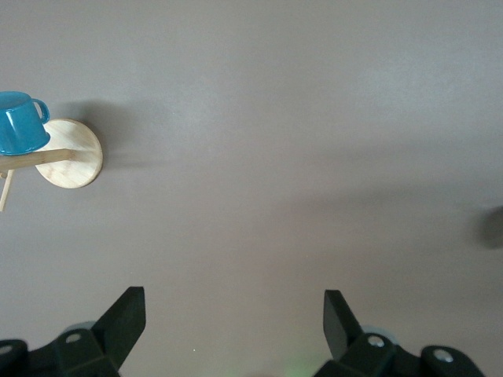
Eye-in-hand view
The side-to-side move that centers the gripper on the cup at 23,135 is 32.2 cm to the left.
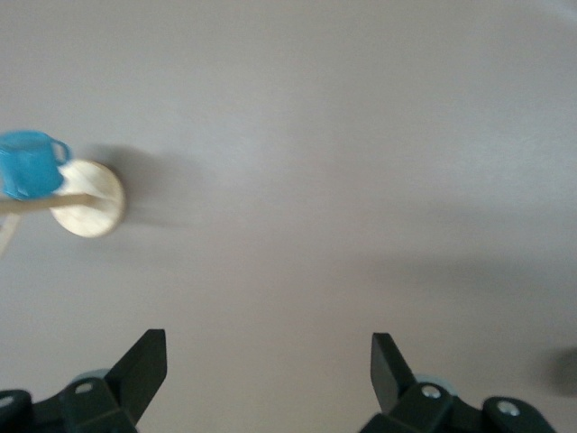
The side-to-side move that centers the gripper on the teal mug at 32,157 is 32.1 cm to the left.
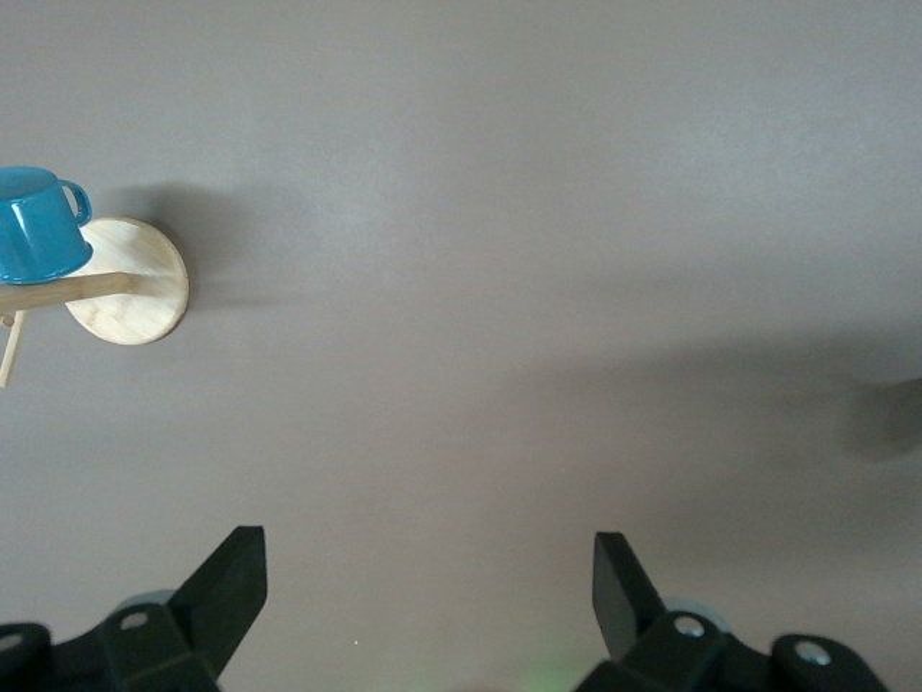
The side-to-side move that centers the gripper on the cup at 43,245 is 32.1 cm to the left.
